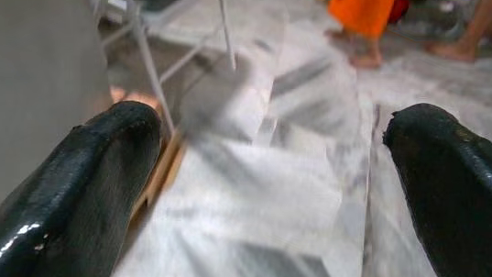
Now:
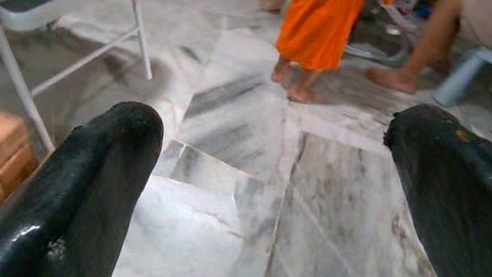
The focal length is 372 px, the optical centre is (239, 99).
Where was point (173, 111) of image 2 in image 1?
[260, 94]
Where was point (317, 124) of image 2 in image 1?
[387, 95]
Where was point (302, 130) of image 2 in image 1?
[375, 101]
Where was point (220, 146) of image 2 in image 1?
[306, 119]
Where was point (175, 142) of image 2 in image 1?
[267, 118]
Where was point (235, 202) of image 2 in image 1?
[328, 162]
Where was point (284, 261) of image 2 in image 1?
[380, 207]
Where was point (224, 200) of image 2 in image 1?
[318, 161]
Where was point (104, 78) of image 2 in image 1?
[197, 72]
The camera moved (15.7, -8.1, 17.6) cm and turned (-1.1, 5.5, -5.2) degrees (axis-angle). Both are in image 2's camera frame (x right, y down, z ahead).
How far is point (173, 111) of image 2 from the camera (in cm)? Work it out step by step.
Match in image 1: (260, 94)
Lens distortion: small
Without the rotation = (260, 94) rotated by (1.1, -5.5, 5.2) degrees = (225, 87)
Parallax in x = 225 - 173 = 52 px
Pixels from centre = 225 - 239 = -14 px
Depth = (focal length × move right - pixels from centre × move ahead) / parallax = (372 × 15.7 - (-14) × 17.6) / 52 = (5840.4 - (-246.4)) / 52 = 6086.8 / 52 = 117.1 cm
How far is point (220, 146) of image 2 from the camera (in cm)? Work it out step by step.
Match in image 1: (306, 119)
Lens distortion: small
Without the rotation = (306, 119) rotated by (1.1, -5.5, 5.2) degrees = (268, 116)
Parallax in x = 268 - 220 = 48 px
Pixels from centre = 268 - 239 = 29 px
Depth = (focal length × move right - pixels from centre × move ahead) / parallax = (372 × 15.7 - 29 × 17.6) / 48 = (5840.4 - 510.4) / 48 = 5330 / 48 = 111.0 cm
